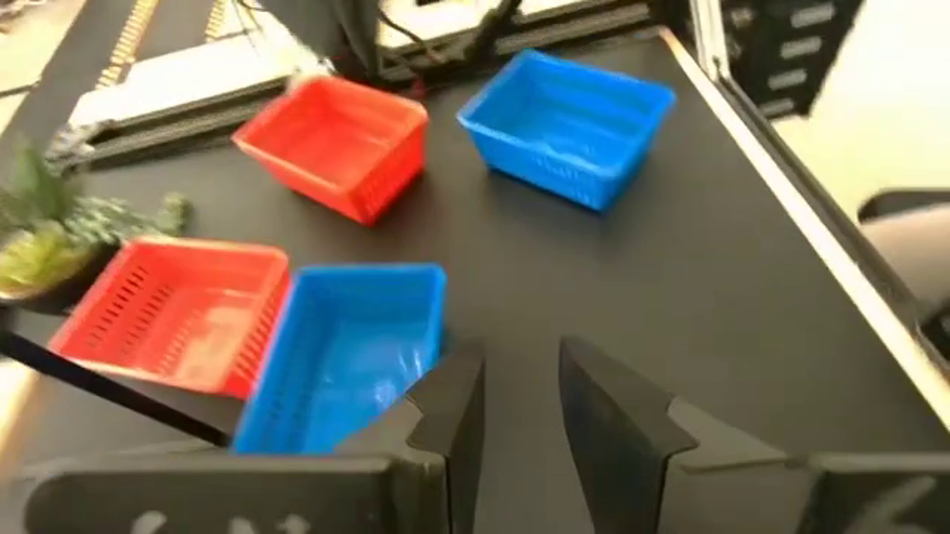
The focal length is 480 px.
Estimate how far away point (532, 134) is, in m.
0.476
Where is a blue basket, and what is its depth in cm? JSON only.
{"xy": [561, 119], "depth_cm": 48.1}
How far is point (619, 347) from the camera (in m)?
0.343
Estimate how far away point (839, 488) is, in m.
0.035
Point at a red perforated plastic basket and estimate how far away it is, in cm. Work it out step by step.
Location: (169, 325)
Edges: (154, 380), (184, 239)
Apparent span = sqrt((184 - 154)^2 + (380 - 239)^2) = 144 px
Actual span: about 11.7 cm
Distance from the camera = focal length * actual span / apparent span = 480 * 11.7 / 144 = 39.0 cm
